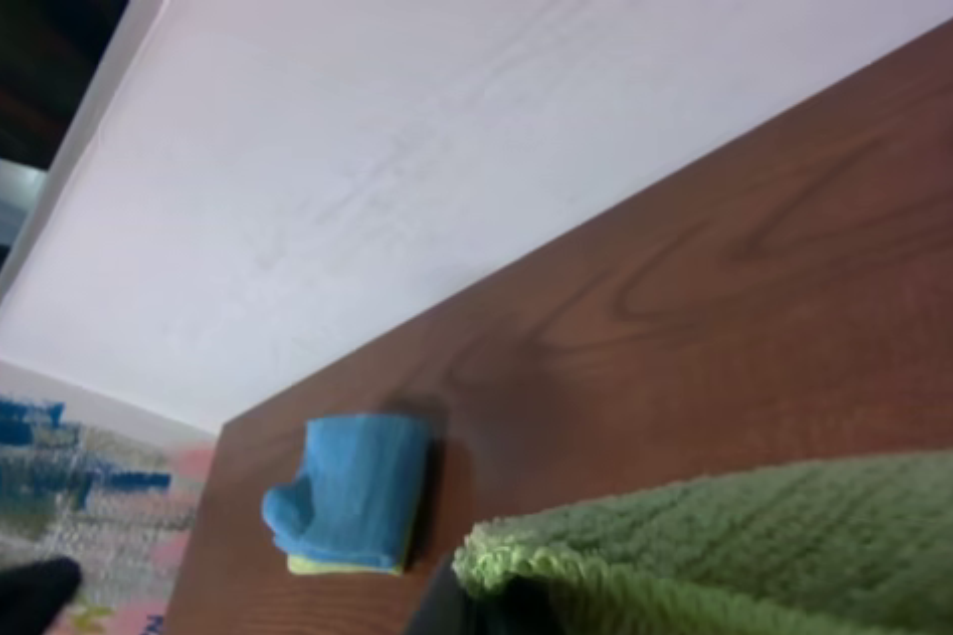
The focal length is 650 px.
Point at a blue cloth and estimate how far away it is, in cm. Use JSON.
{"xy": [338, 515], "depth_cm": 57.5}
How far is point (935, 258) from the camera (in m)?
0.35
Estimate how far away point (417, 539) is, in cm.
58.5
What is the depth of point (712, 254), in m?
0.46
